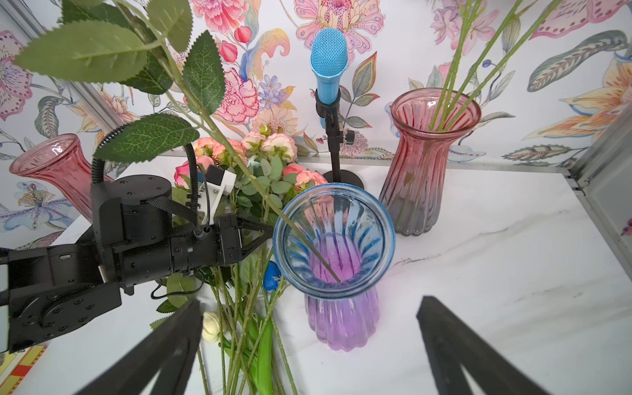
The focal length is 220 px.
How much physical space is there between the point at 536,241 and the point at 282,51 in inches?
21.45

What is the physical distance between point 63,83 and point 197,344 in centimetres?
85.0

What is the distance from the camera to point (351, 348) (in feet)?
0.970

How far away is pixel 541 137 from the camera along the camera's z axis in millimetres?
431

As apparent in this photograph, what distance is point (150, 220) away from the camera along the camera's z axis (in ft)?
0.766

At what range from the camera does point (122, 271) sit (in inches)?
9.27

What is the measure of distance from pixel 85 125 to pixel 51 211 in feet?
0.778

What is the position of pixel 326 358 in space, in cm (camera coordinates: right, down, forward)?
(2.4, 22.2, 31.0)

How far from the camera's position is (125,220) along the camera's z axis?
0.222 m

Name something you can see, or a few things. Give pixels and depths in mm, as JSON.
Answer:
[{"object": "purple vase", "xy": [344, 325], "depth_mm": 259}]

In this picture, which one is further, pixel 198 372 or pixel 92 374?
pixel 92 374

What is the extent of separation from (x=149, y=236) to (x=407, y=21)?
1.518ft

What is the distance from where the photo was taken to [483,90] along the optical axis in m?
0.399

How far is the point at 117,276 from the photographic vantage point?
233mm

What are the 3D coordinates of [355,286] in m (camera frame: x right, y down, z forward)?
(0.034, 0.067, 0.162)

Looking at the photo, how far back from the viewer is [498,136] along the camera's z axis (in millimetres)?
449

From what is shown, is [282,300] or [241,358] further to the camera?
[282,300]

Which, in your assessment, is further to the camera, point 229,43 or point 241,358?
point 229,43
